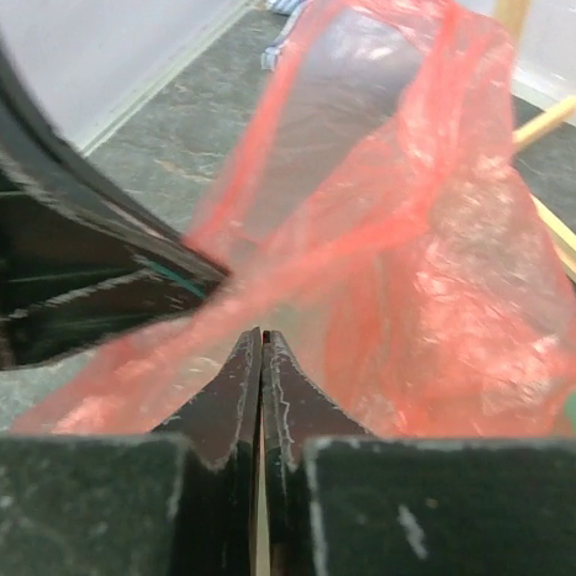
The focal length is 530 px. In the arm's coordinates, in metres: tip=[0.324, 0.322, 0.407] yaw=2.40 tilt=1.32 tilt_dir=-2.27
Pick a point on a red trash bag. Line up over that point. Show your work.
Red trash bag: at (445, 237)
Going straight down, the gripper lands at: (344, 471)
Offset right in the picture ≈ 0.059 m
Offset up in the picture ≈ 0.046 m
Picture right, in the arm's axes = (cos(yaw), sin(yaw)) = (cos(2.40), sin(2.40)) = (-0.737, 0.675)
Picture up, in the arm's axes = (-sin(yaw), cos(yaw)) = (-0.675, -0.737)
Move = offset right * picture right + offset up * picture up = 0.059 * (-0.737, 0.675) + 0.046 * (-0.675, -0.737) = (-0.075, 0.006) m
Goal = tip + move = (0.324, 0.322) + (-0.075, 0.006) = (0.249, 0.328) m
Distance to move = sqrt((-0.075)^2 + 0.006^2) = 0.075 m
Lined up to begin with (within 0.02 m)? 0.075 >= 0.02, so no
